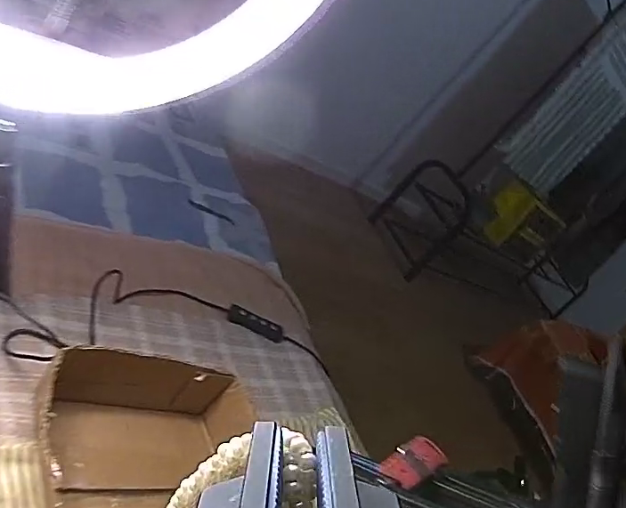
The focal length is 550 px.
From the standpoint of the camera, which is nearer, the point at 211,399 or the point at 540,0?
the point at 211,399

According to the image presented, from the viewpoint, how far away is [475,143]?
96.21 inches

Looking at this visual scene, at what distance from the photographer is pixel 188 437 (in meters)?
0.446

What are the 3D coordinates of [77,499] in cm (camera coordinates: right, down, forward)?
(-16.7, 17.2, 33.5)

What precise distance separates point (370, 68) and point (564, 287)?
72.79 inches

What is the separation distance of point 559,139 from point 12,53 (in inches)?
82.43

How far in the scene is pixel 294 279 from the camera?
1.513 m

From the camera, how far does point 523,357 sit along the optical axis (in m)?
1.690

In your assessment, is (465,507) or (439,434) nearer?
(465,507)

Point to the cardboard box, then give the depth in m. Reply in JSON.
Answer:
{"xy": [124, 397], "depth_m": 0.418}

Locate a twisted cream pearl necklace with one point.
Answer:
(204, 478)

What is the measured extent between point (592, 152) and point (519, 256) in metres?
0.583

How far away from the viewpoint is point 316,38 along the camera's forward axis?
1.792m

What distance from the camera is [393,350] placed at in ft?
5.148

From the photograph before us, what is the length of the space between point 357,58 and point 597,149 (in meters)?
1.131

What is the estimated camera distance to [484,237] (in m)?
2.250

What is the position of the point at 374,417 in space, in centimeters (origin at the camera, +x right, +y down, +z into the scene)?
(15.0, 39.2, 127.7)

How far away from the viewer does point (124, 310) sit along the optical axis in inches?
20.29

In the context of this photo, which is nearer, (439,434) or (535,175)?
(439,434)
